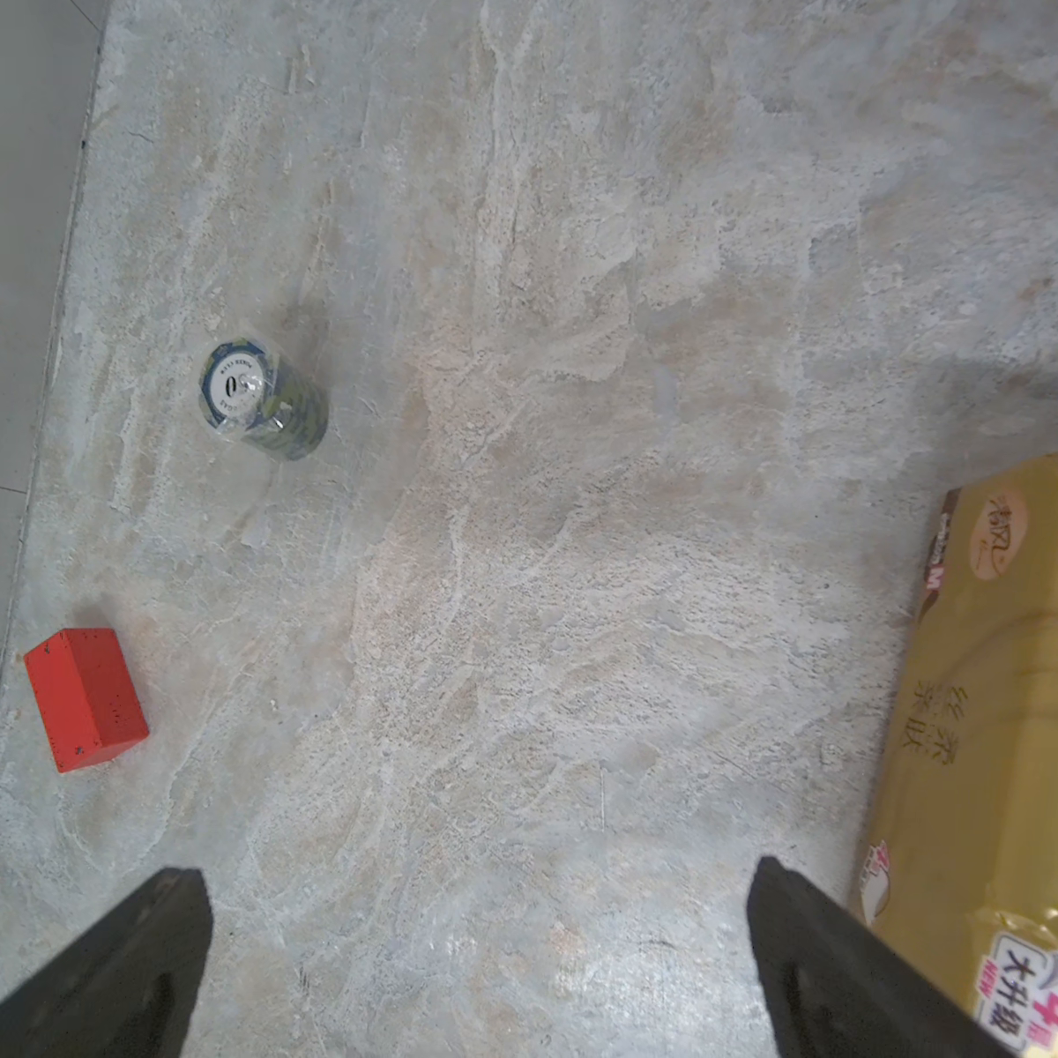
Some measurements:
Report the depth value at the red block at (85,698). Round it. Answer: About 27 cm.
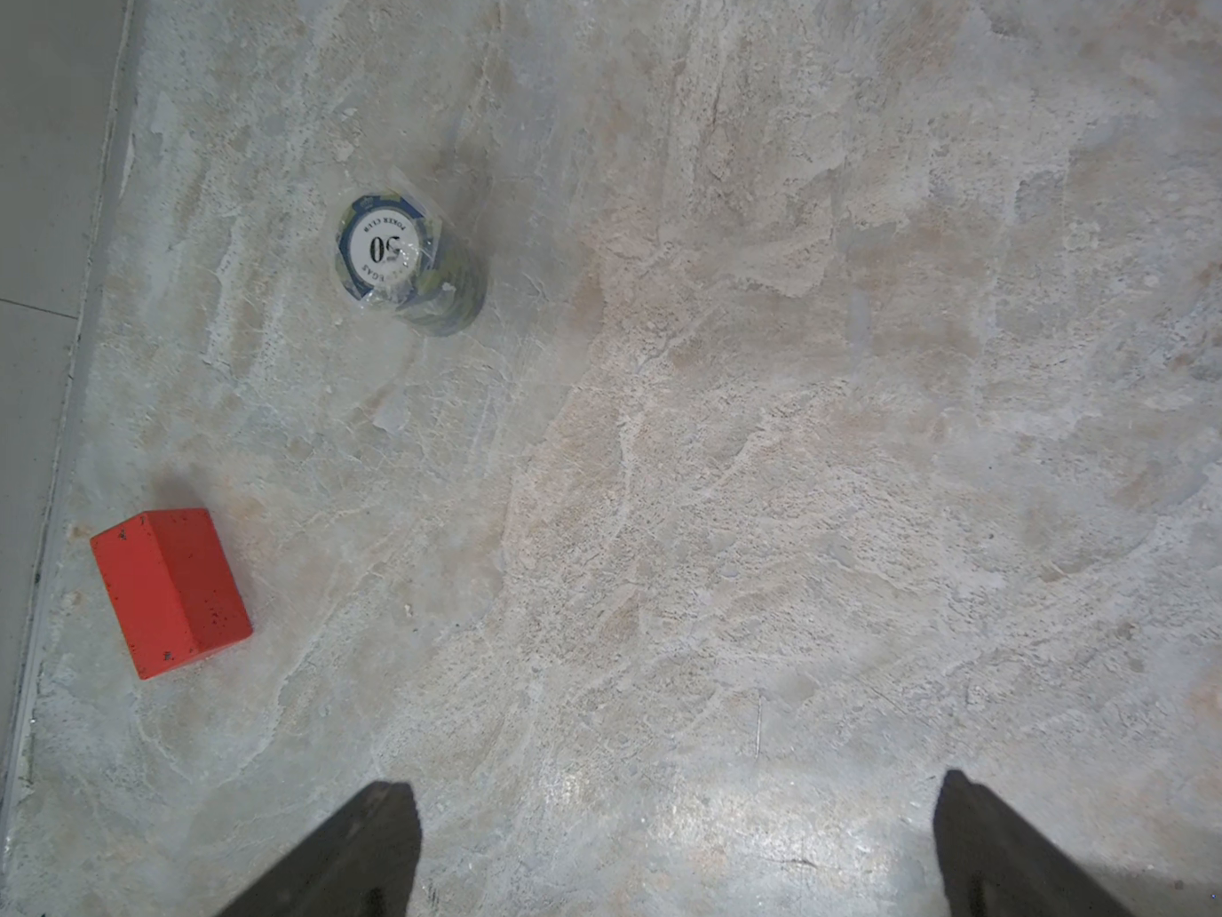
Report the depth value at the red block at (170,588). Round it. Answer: About 23 cm.
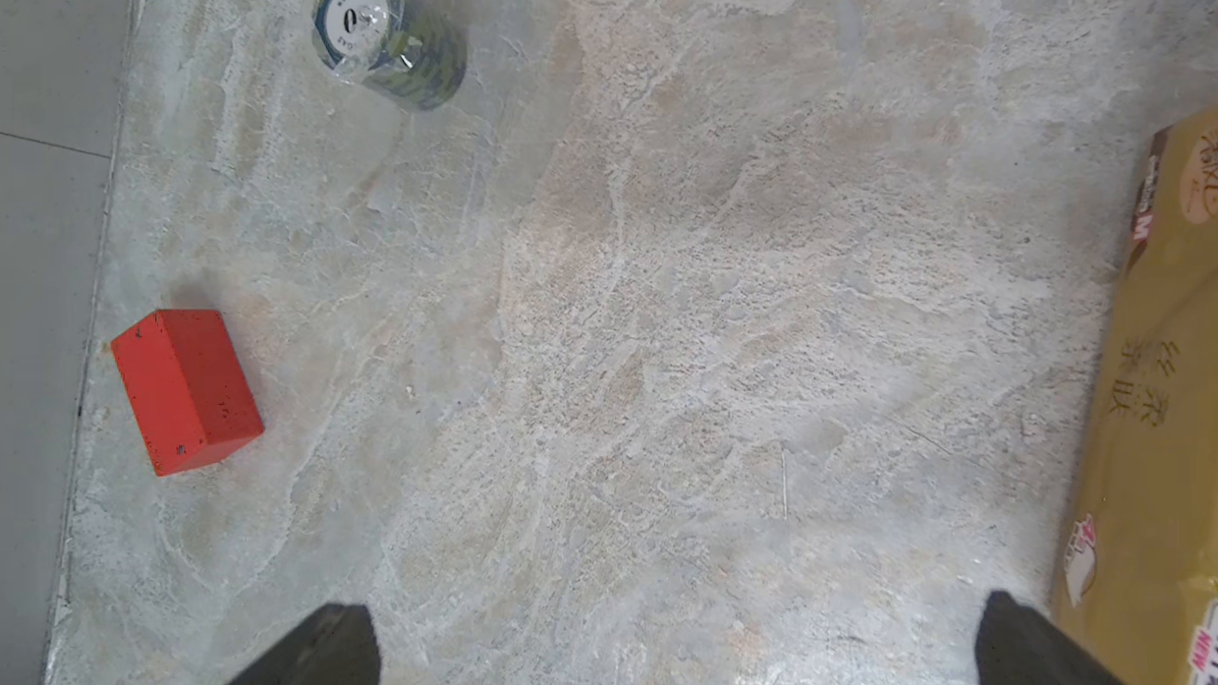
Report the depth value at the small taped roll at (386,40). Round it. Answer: About 23 cm.
